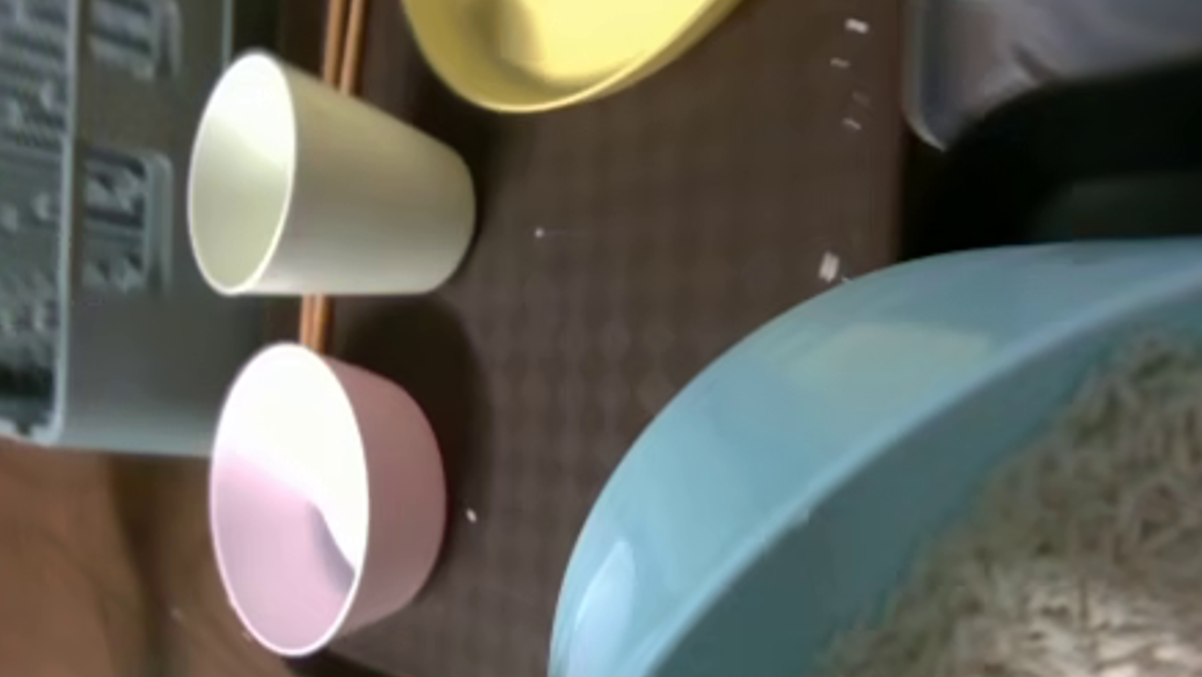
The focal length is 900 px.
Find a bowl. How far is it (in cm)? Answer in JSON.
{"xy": [328, 482], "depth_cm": 39.8}
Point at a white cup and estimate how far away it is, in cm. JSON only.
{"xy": [334, 207], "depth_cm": 28.2}
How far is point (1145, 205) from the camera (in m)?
0.183
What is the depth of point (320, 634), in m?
0.340
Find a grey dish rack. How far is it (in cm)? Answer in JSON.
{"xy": [4, 243], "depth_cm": 72.2}
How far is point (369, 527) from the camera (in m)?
0.307
